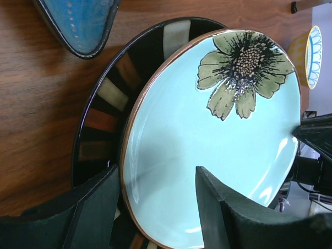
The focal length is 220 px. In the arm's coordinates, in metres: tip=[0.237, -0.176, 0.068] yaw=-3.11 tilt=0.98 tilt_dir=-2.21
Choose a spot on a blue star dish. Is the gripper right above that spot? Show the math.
Blue star dish: pixel (80, 22)
Going straight down, the gripper lands at: (146, 165)
Gap right in the image ≈ -0.036 m
Gap up in the image ≈ 0.095 m
Image right, in the arm's axes = (cos(yaw), sin(yaw)) = (cos(-3.11), sin(-3.11)) = (-1.000, -0.032)
Image up, in the arm's axes = (-sin(yaw), cos(yaw)) = (0.032, -1.000)
Move = gap right × image right + gap up × image up = -0.036 × (-1.000, -0.032) + 0.095 × (0.032, -1.000) = (0.039, -0.094) m
New position = tip + move = (0.237, -0.176) + (0.039, -0.094) = (0.276, -0.270) m
Length of the move = √(0.039² + (-0.094)²) = 0.102 m
Lined up (within 0.02 m)? 0.102 ≥ 0.02, so no
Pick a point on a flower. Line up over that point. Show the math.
Flower: pixel (225, 99)
Going straight down, the gripper lands at: (146, 165)
Gap right in the image ≈ 0.075 m
Gap up in the image ≈ 0.050 m
Image right, in the arm's axes = (cos(yaw), sin(yaw)) = (cos(-3.11), sin(-3.11)) = (-1.000, -0.032)
Image up, in the arm's axes = (-sin(yaw), cos(yaw)) = (0.032, -1.000)
Move = gap right × image right + gap up × image up = 0.075 × (-1.000, -0.032) + 0.050 × (0.032, -1.000) = (-0.073, -0.052) m
New position = tip + move = (0.237, -0.176) + (-0.073, -0.052) = (0.164, -0.228) m
Length of the move = √((-0.073)² + (-0.052)²) = 0.090 m
Lined up to begin with (within 0.02 m)? 0.090 ≥ 0.02, so no
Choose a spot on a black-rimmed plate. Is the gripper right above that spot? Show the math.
Black-rimmed plate: pixel (108, 105)
Going straight down, the gripper lands at: (146, 165)
Gap right in the image ≈ -0.029 m
Gap up in the image ≈ 0.044 m
Image right, in the arm's axes = (cos(yaw), sin(yaw)) = (cos(-3.11), sin(-3.11)) = (-1.000, -0.032)
Image up, in the arm's axes = (-sin(yaw), cos(yaw)) = (0.032, -1.000)
Move = gap right × image right + gap up × image up = -0.029 × (-1.000, -0.032) + 0.044 × (0.032, -1.000) = (0.030, -0.043) m
New position = tip + move = (0.237, -0.176) + (0.030, -0.043) = (0.267, -0.219) m
Length of the move = √(0.030² + (-0.043)²) = 0.052 m
Lined up (within 0.02 m)? 0.052 ≥ 0.02, so no
